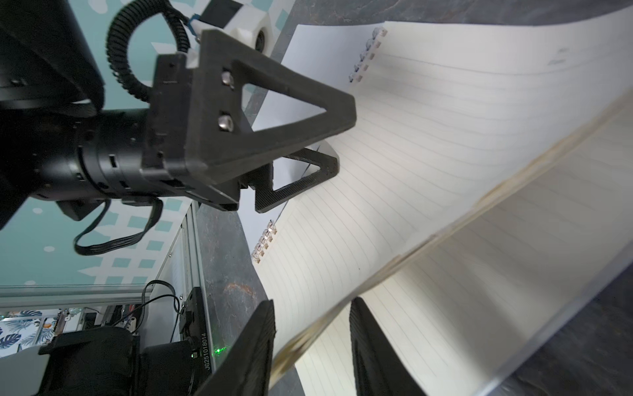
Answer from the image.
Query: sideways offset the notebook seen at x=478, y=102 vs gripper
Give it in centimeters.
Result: Right: 9.6 centimeters.
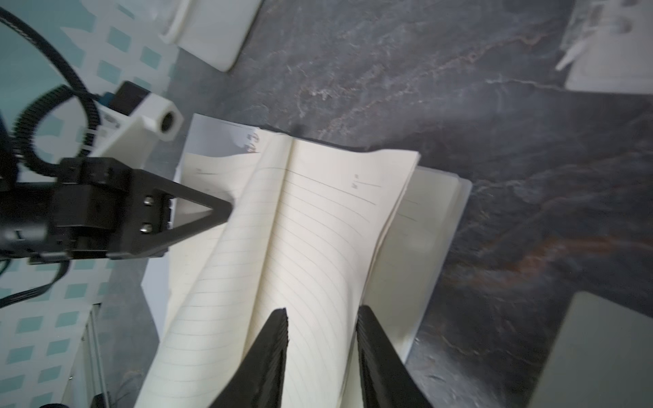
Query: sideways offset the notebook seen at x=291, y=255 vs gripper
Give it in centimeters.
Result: Left: 2.4 centimeters.
